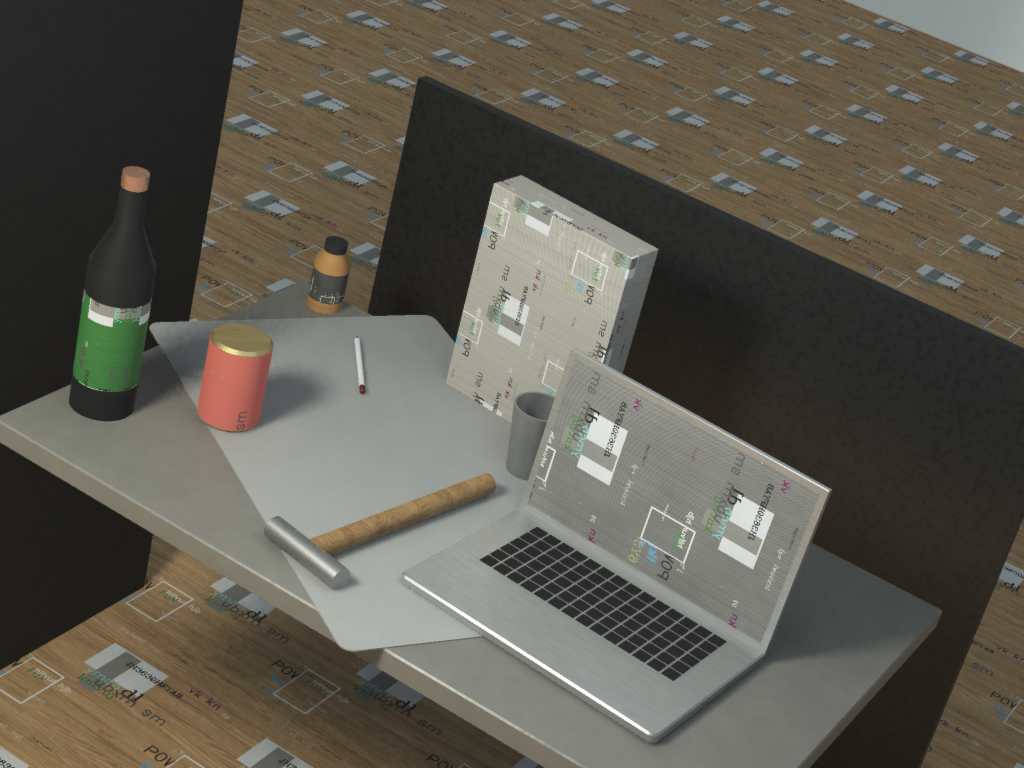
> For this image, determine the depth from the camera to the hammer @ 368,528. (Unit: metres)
Looks like 2.27 metres.
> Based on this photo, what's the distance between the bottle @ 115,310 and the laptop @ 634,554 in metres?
0.64 metres
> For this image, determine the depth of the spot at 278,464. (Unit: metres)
I'd estimate 2.39 metres.
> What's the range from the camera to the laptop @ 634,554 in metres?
I'd estimate 2.32 metres.
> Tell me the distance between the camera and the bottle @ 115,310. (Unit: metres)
Approximately 2.31 metres.
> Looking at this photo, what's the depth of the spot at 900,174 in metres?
5.47 metres or so.
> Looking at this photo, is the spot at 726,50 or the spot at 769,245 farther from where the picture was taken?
The spot at 726,50.
